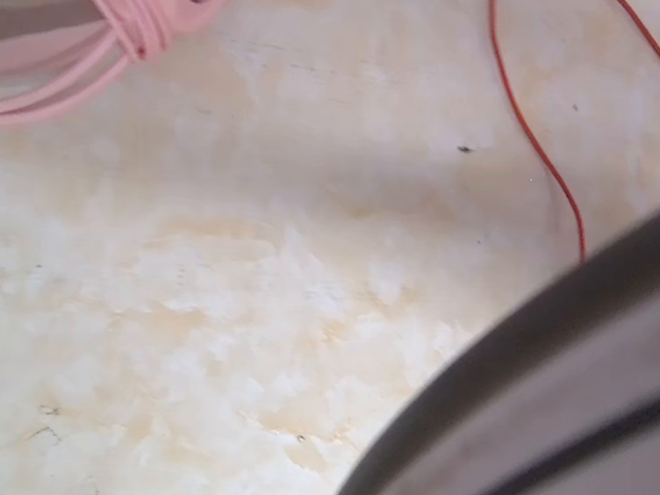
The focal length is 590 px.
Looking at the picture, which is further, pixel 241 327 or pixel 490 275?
pixel 490 275

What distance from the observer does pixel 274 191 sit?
0.366 m

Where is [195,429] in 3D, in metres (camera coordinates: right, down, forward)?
(-0.078, 0.099, 0.337)

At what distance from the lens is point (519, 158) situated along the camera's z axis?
413mm

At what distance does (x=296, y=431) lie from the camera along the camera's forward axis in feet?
1.153

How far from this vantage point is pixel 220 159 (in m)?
0.360

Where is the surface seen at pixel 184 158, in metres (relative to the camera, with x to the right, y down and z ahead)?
(-0.087, -0.049, 0.354)

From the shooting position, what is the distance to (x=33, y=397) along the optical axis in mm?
317

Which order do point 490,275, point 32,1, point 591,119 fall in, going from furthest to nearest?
point 591,119 > point 490,275 > point 32,1

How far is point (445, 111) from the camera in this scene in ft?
1.321

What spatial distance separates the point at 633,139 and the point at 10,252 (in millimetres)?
421

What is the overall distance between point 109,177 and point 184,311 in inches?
3.30

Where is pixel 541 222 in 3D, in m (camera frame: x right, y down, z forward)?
(0.146, -0.015, 0.411)

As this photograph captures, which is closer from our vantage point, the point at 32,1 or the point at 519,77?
the point at 32,1

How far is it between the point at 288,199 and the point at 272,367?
3.80 inches

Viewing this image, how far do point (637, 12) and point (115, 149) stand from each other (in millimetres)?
386

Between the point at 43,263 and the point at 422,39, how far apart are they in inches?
10.72

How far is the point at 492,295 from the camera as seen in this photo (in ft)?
1.297

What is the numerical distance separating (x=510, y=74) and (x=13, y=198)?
326mm

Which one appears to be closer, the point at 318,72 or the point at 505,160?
the point at 318,72

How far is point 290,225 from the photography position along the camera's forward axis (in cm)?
36.6

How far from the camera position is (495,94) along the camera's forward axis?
1.359 ft

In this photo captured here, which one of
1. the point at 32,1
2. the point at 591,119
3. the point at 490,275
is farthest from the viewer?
the point at 591,119
